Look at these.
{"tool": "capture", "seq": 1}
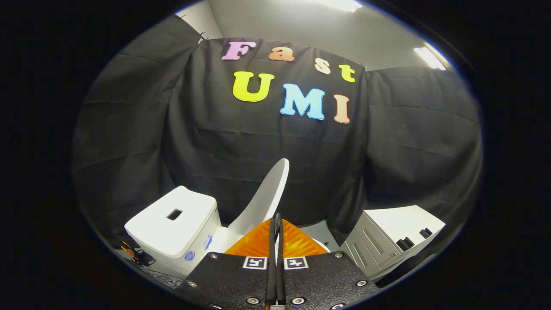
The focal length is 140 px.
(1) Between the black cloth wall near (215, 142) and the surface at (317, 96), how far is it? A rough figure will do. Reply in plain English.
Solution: My estimate is 93 centimeters.
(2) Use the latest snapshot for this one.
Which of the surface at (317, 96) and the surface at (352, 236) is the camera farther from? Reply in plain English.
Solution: The surface at (317, 96) is deeper.
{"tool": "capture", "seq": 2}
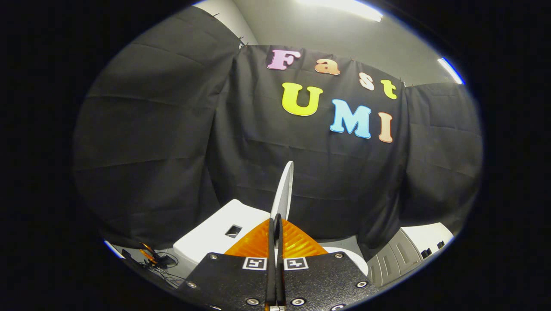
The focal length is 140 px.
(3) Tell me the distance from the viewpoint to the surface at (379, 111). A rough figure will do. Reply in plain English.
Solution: I'd say 93 centimeters.
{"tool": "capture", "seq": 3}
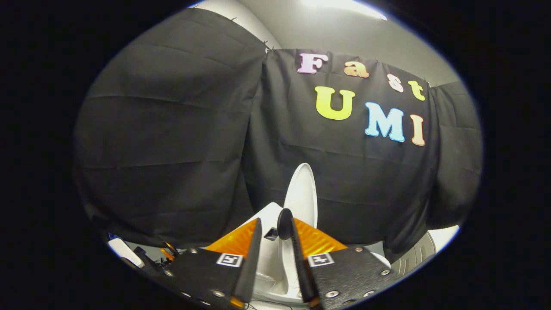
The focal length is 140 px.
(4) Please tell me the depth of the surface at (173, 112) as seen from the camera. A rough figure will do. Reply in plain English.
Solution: Approximately 52 centimeters.
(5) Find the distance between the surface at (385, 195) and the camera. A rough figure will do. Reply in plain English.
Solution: Depth: 84 centimeters.
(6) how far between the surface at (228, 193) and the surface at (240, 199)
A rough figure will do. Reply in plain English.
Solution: Looks like 18 centimeters.
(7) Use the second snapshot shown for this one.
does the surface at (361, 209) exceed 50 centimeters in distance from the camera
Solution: Yes
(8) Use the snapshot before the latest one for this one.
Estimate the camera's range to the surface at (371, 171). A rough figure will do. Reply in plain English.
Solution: 99 centimeters, roughly.
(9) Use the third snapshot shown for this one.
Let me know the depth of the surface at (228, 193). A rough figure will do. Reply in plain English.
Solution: Close to 94 centimeters.
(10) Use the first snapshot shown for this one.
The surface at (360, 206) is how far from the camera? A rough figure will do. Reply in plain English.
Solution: 105 centimeters, roughly.
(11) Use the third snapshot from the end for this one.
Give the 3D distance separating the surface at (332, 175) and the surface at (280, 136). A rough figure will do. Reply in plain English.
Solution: roughly 62 centimeters
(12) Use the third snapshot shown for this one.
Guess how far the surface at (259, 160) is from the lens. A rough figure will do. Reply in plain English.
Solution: Approximately 106 centimeters.
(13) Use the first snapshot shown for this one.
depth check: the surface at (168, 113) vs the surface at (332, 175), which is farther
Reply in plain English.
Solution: My answer is the surface at (332, 175).
